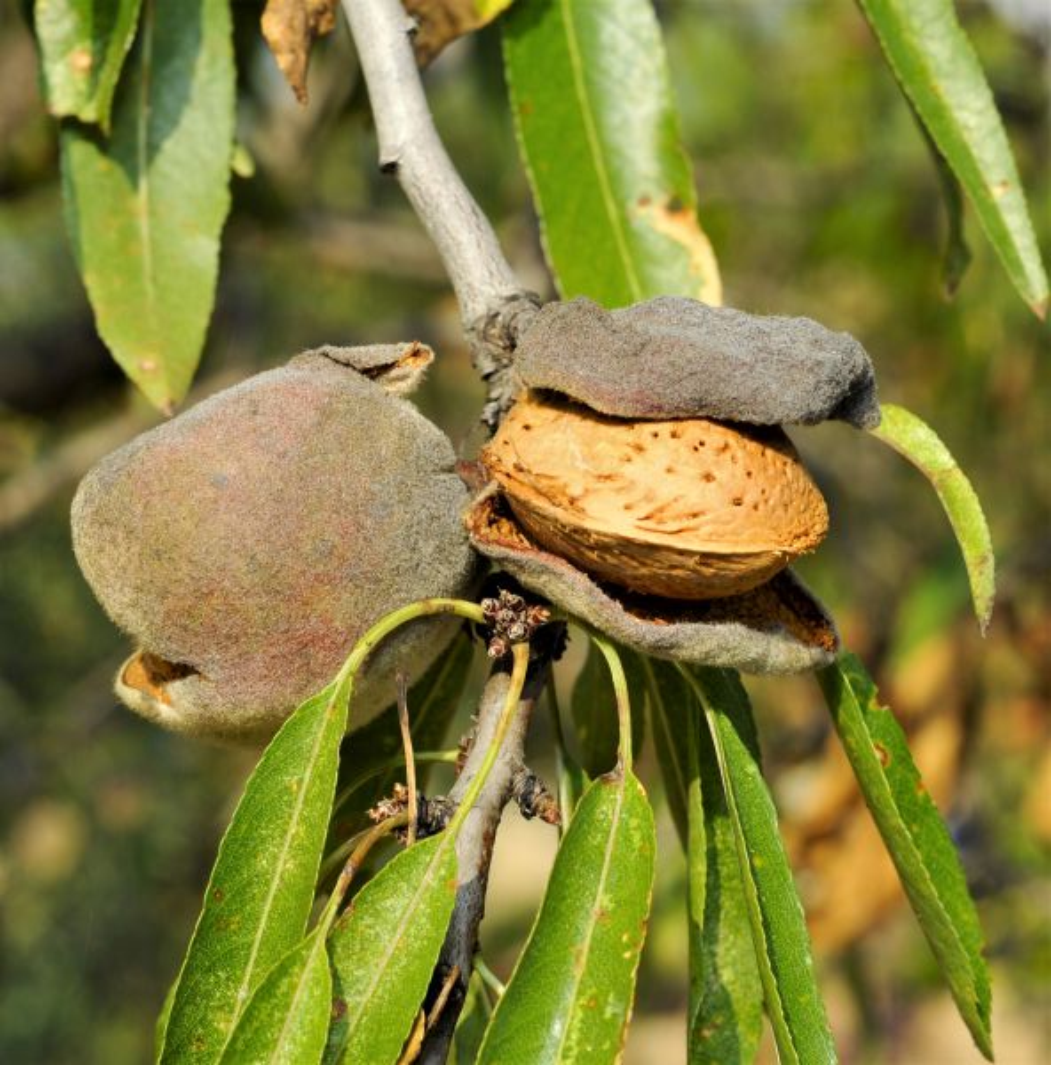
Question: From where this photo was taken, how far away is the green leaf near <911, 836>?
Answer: About 22 centimeters.

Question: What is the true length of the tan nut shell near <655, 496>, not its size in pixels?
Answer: About 3 centimeters.

